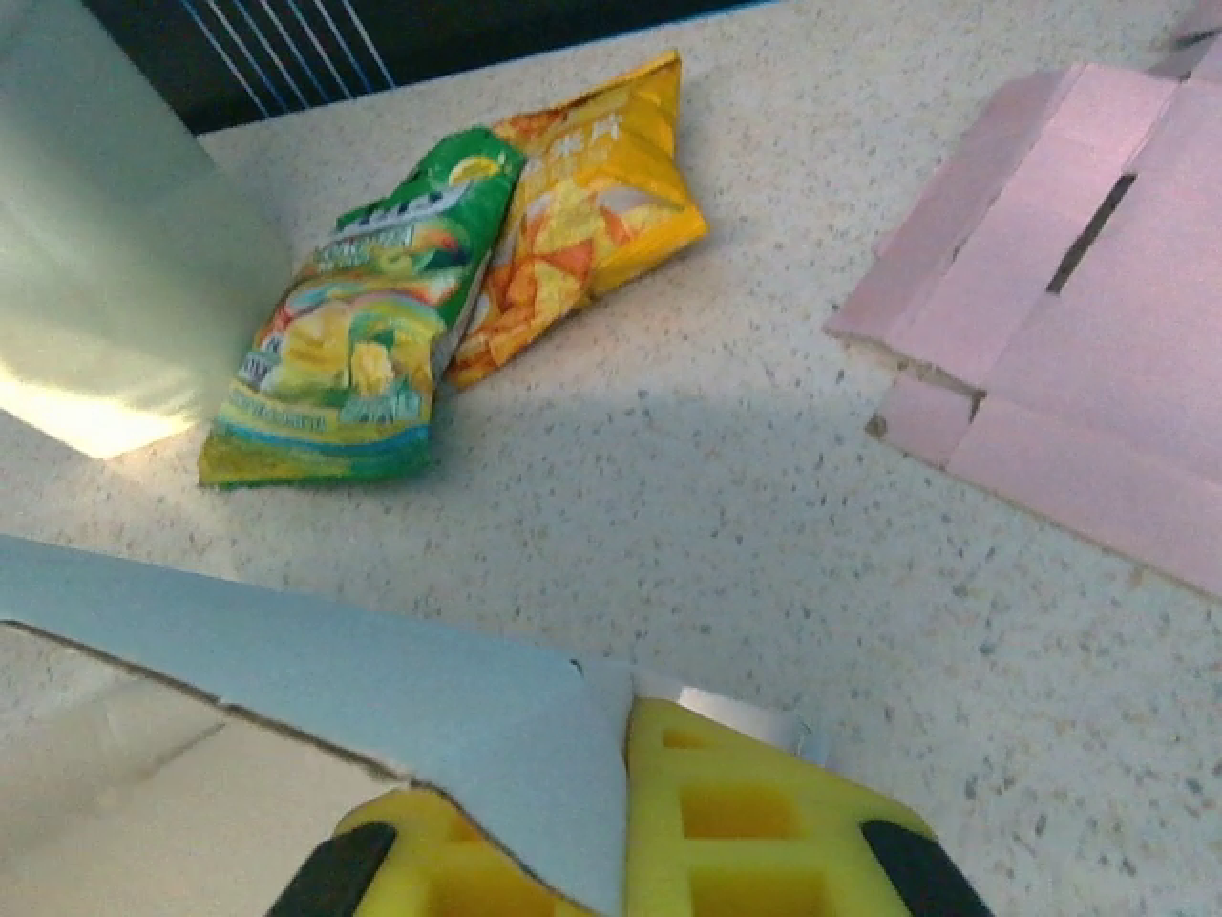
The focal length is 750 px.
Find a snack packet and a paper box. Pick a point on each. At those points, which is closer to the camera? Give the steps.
Snack packet: at (329, 402), depth ≈ 29.5 cm
Paper box: at (176, 793), depth ≈ 22.9 cm
Depths: 22.9 < 29.5
Answer: paper box
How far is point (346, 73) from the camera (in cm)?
50.2
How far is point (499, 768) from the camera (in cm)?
6.6
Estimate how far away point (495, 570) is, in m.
0.26
